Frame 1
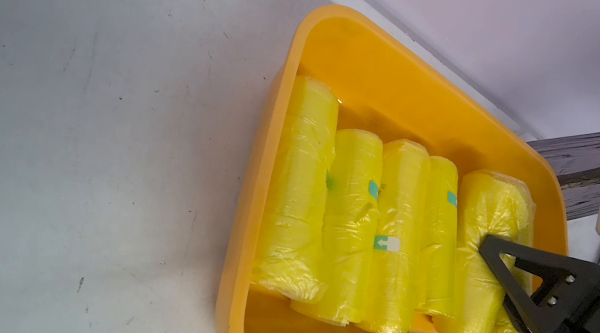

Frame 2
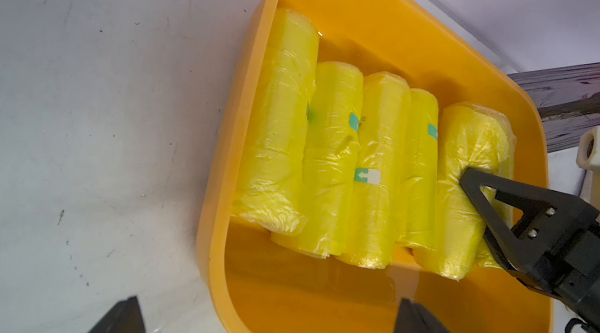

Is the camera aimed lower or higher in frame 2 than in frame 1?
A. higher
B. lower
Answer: B. lower
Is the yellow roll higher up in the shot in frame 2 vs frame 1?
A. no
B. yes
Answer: B. yes
